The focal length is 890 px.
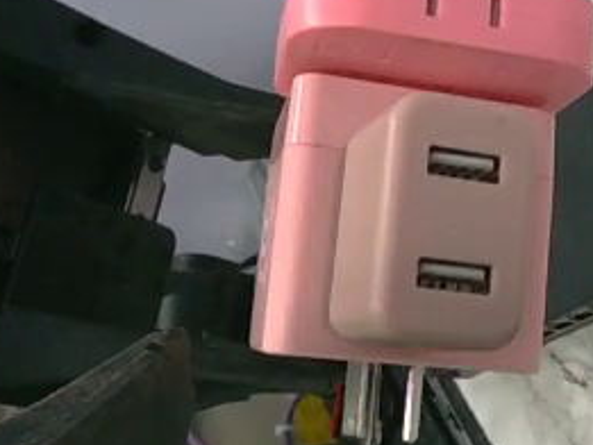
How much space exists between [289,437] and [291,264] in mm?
536

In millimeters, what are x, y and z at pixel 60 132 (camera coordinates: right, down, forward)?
(-66, -26, 270)

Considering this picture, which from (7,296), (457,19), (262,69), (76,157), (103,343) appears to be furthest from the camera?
(262,69)

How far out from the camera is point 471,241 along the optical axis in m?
0.17

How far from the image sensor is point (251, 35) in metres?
0.80

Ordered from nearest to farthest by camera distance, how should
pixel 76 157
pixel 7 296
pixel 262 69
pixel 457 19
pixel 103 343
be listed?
pixel 457 19 → pixel 103 343 → pixel 7 296 → pixel 76 157 → pixel 262 69

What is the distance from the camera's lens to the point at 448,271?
0.17m

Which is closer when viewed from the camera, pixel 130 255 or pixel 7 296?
pixel 7 296

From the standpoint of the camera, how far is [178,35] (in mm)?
785

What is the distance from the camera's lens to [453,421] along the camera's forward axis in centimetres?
48.4

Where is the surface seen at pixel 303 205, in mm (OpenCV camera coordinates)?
(2, -3, 182)

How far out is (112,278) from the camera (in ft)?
0.91

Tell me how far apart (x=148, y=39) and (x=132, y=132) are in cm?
51.5

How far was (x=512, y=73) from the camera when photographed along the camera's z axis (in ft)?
0.59

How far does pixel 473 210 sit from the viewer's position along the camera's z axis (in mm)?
173

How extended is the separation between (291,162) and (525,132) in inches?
1.89

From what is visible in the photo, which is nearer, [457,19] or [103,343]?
[457,19]

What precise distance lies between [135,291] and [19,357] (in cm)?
5.7

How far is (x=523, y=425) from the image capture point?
425 millimetres

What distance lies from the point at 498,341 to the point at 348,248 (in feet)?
0.11

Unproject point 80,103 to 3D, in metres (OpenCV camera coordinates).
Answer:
(-0.059, -0.033, 0.261)

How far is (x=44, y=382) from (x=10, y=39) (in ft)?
0.28
